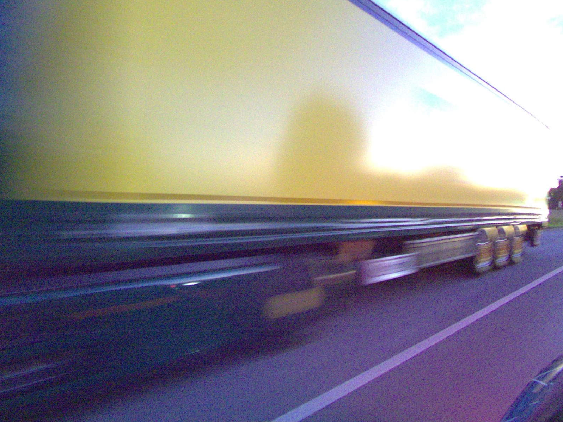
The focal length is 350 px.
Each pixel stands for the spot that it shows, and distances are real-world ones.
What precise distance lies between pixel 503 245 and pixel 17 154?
372 inches

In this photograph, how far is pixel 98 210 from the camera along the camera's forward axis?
7.42 ft

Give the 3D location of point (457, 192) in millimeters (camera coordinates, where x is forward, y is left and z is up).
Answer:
(6357, -3086, 322)

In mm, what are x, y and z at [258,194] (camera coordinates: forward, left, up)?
(3121, 204, 141)

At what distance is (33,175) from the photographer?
2023mm

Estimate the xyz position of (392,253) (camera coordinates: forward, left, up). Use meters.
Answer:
(5.61, -1.73, -0.65)

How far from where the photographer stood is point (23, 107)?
6.51 ft

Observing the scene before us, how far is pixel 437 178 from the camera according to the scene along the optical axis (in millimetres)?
5835

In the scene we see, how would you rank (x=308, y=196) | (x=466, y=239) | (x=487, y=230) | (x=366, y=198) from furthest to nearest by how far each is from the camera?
(x=487, y=230), (x=466, y=239), (x=366, y=198), (x=308, y=196)

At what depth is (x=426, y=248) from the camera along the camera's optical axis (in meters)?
5.85

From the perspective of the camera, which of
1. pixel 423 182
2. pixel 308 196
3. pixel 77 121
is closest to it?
pixel 77 121

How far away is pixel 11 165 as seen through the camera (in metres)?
1.97

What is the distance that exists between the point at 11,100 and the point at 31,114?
0.40 feet

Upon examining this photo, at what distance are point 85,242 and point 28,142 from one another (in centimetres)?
67

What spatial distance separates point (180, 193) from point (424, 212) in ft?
13.8

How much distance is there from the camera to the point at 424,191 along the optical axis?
5.55 meters

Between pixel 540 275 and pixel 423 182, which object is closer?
pixel 423 182

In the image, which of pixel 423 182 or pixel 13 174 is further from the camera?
pixel 423 182

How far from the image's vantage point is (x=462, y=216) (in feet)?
21.8

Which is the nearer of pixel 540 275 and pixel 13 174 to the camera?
pixel 13 174

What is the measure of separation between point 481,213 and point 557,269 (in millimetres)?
3210

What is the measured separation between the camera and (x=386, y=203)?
473 cm

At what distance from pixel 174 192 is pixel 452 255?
19.0 feet
